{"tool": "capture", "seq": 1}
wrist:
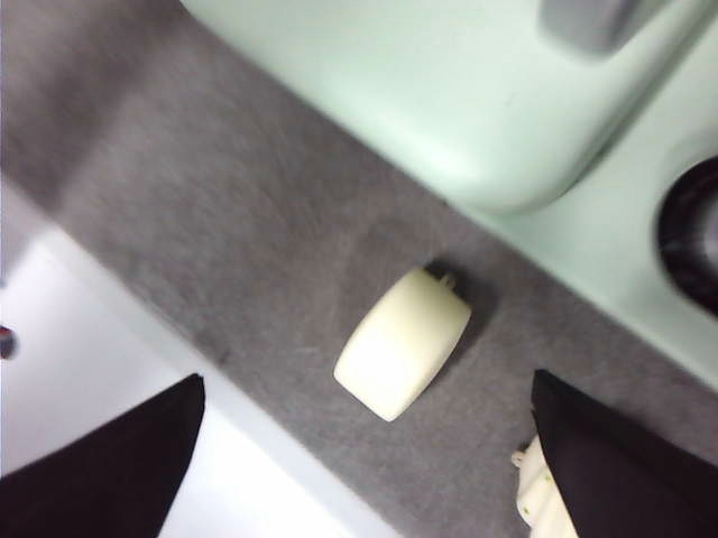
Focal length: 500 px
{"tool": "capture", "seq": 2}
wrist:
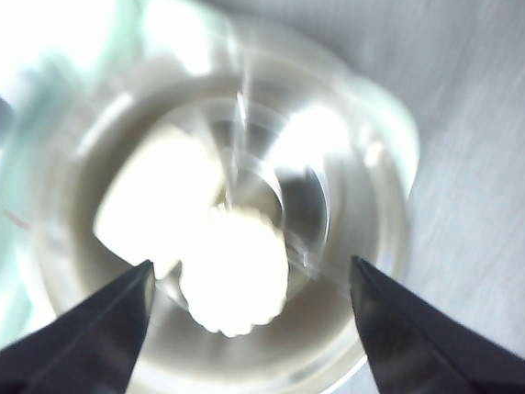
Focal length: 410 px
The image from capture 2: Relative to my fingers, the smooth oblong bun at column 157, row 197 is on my left.
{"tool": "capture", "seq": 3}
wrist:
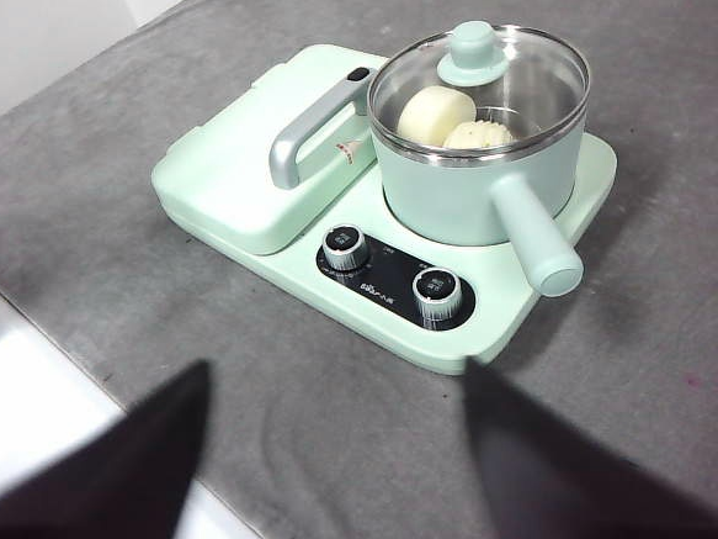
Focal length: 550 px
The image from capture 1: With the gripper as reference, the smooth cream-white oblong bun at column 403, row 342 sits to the right.
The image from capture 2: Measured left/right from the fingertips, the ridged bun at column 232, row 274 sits 0.9 cm to the left.
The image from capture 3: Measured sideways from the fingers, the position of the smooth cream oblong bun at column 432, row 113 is 7.5 cm to the right.
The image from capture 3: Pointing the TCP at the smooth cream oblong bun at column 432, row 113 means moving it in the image up.
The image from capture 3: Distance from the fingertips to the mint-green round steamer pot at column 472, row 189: 27.6 cm.
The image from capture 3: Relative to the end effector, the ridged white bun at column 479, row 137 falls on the right.
